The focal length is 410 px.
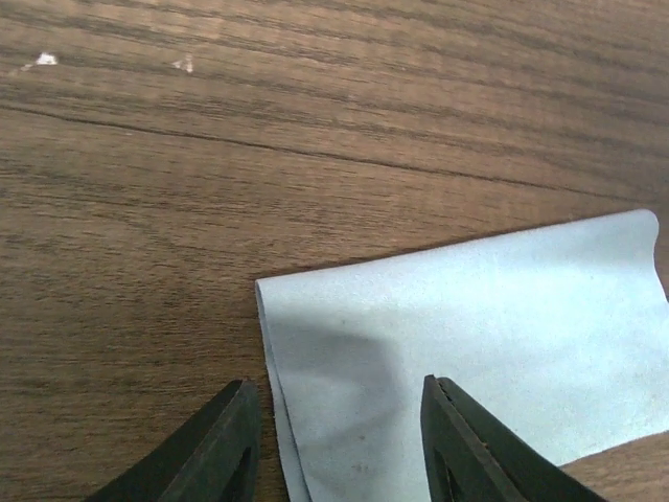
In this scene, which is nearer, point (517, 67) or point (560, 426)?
point (560, 426)

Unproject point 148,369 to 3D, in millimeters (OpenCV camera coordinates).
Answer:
(-44, 27, 95)

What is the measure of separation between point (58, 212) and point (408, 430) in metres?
0.103

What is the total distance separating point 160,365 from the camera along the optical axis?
0.315 feet

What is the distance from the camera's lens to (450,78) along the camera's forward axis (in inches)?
5.53

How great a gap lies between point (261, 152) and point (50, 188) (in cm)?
5.3

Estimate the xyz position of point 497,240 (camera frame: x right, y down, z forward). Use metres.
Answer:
(0.050, -0.005, 0.129)

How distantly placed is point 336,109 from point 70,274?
0.278 feet

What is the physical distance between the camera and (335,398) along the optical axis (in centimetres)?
10.4

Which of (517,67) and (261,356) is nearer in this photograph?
(261,356)

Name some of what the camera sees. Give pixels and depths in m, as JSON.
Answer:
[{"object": "cloth", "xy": [470, 335], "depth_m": 0.118}, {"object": "table", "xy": [157, 209], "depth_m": 0.104}]

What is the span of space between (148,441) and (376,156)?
97mm

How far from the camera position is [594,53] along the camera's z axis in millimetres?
164

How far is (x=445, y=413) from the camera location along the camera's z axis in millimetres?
75

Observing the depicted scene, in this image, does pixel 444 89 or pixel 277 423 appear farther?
pixel 444 89

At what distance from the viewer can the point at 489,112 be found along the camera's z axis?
0.465ft

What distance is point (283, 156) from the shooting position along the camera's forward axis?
0.117m

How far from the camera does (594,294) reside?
134 millimetres
